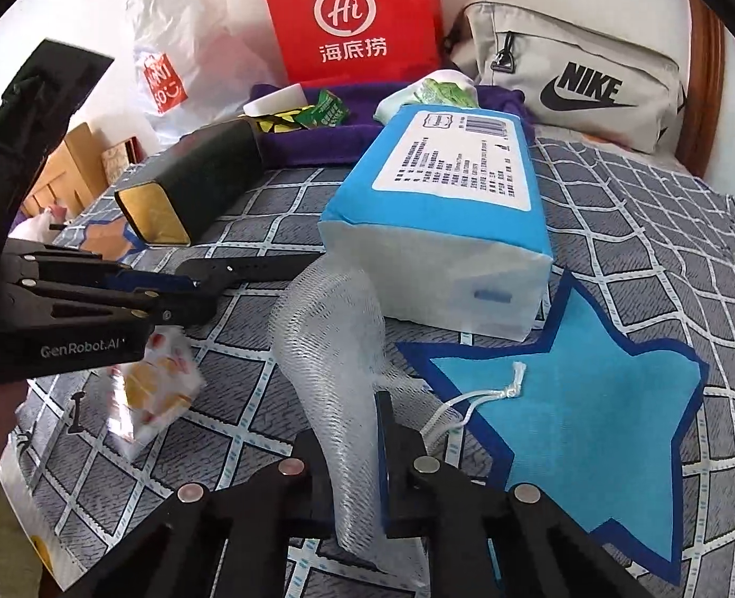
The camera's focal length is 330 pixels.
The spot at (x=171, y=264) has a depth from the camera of 21.2 cm.
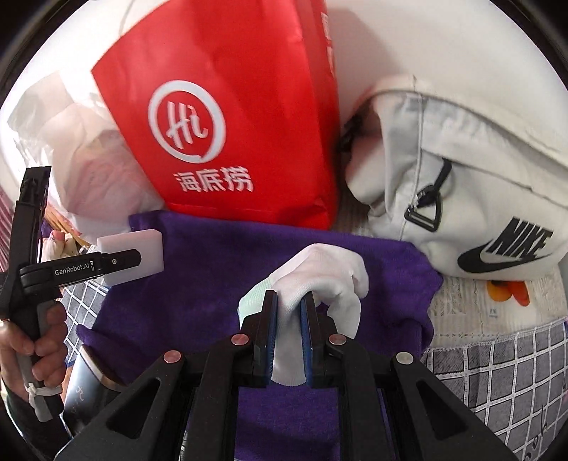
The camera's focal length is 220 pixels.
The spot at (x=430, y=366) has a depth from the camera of 14.0 cm.
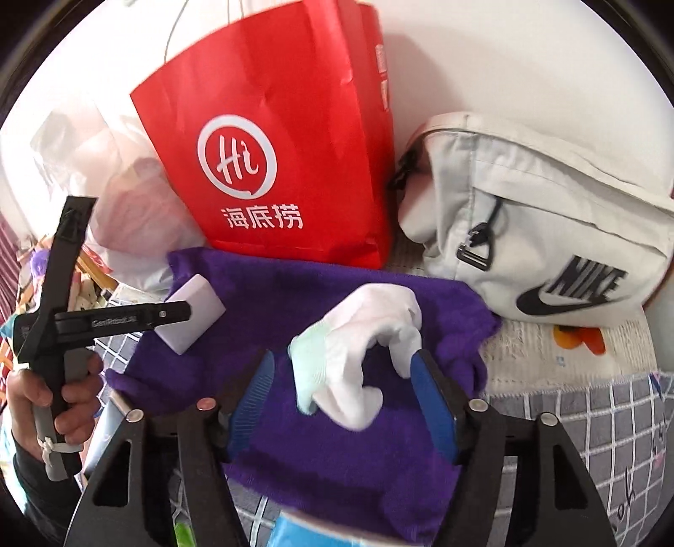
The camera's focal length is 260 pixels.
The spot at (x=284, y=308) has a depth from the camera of 27.3 cm.
